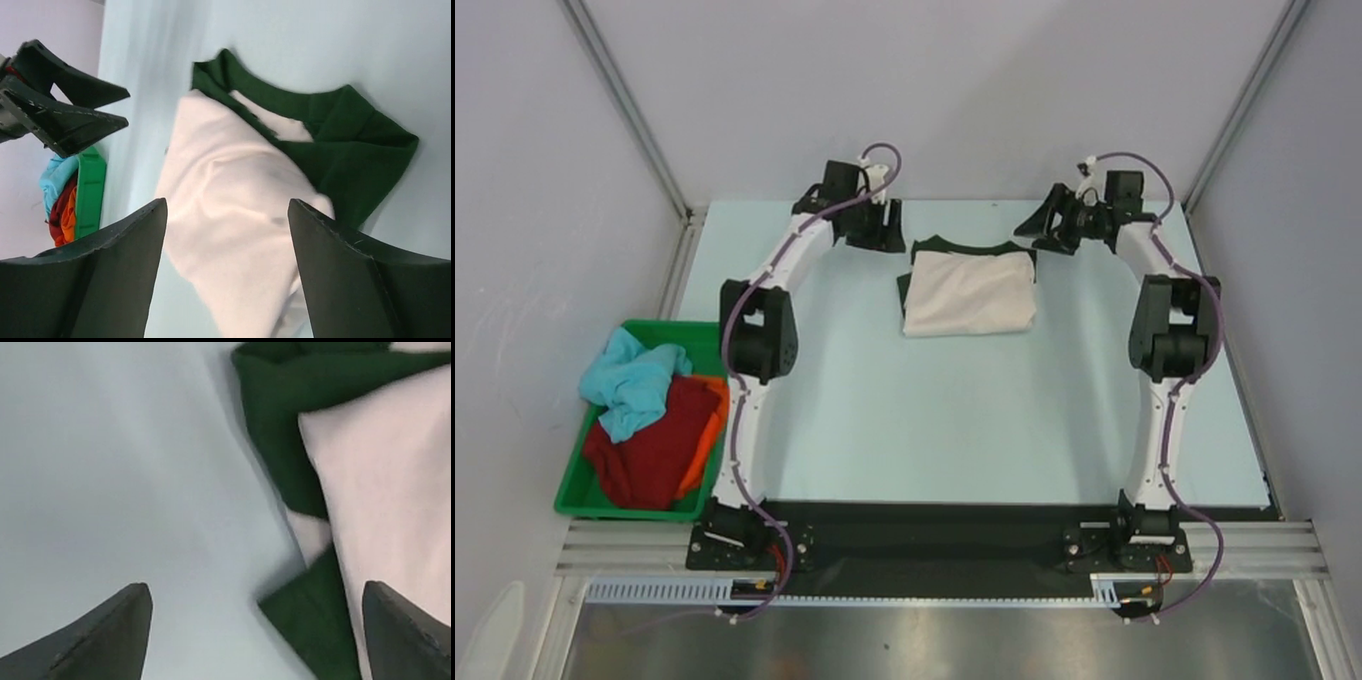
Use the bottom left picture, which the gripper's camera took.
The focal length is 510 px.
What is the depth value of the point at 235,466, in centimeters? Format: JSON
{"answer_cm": 21.8}
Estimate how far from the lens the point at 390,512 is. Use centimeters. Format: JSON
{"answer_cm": 23.0}
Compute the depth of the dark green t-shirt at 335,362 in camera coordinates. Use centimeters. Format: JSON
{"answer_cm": 22.3}
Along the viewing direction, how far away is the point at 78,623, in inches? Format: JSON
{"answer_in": 4.4}
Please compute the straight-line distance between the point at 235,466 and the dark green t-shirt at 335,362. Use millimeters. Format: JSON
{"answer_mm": 64}
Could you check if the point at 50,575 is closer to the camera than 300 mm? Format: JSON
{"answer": true}
